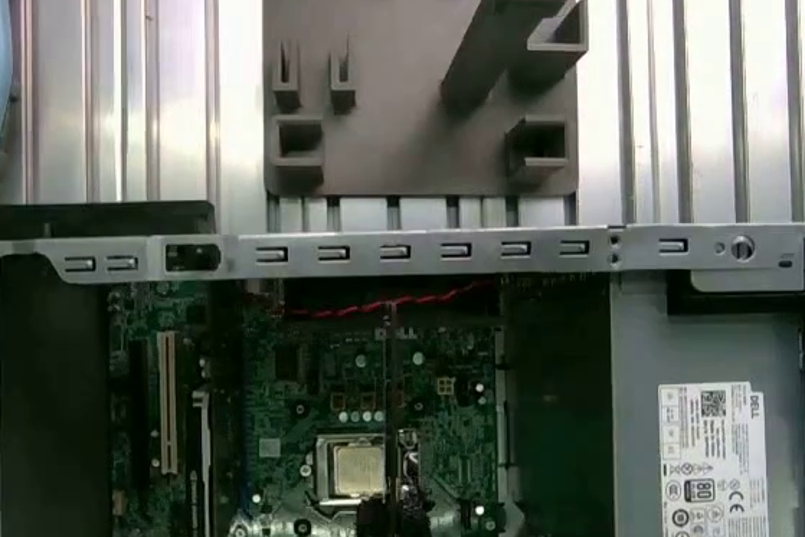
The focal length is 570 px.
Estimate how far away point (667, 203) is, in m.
0.383
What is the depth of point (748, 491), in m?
0.223
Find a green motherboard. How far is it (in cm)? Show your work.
Pixel: (317, 392)
Edges: (113, 450), (497, 450)
Span in pixels = 497 - 113 = 384 px
Real span ~ 24.3 cm
Distance = focal length * real span / span in pixels = 570 * 24.3 / 384 = 36.1 cm
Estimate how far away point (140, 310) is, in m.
0.359
